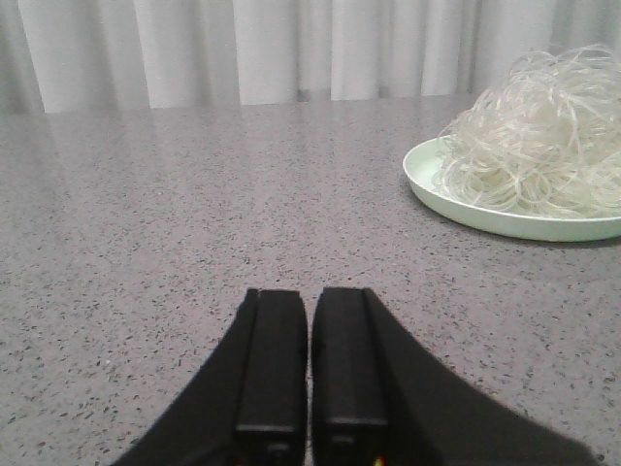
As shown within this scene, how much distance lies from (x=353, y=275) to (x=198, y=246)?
10.9 cm

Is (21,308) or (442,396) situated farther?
(21,308)

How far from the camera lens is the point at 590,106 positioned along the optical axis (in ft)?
1.033

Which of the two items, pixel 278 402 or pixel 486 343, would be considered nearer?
pixel 278 402

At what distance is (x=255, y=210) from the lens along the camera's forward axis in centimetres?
36.6

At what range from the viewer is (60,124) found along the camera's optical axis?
25.26 inches

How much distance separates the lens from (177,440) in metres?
0.064

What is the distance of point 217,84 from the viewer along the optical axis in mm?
730

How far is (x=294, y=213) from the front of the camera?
1.174 feet

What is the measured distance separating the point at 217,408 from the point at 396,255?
0.233 meters

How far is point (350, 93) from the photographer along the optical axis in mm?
712

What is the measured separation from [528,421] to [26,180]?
1.606 feet

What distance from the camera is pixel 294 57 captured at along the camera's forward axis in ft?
2.307

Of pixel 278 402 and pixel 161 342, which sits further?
pixel 161 342

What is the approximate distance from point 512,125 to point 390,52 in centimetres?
43.6

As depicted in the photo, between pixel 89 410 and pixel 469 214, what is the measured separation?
240 mm

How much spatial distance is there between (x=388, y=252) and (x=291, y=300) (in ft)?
0.646

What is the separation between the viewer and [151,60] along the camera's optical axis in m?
0.678

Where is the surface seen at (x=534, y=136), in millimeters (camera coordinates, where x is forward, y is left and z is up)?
(307, -143, 48)

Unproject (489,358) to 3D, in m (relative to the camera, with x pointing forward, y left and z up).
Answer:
(0.212, -0.079, -0.065)

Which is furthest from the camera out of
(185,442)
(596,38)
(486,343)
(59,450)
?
(596,38)

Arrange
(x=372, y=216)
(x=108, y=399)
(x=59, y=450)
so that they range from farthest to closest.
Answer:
1. (x=372, y=216)
2. (x=108, y=399)
3. (x=59, y=450)

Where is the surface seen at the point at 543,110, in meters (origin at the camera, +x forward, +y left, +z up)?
(0.314, -0.152, 0.066)
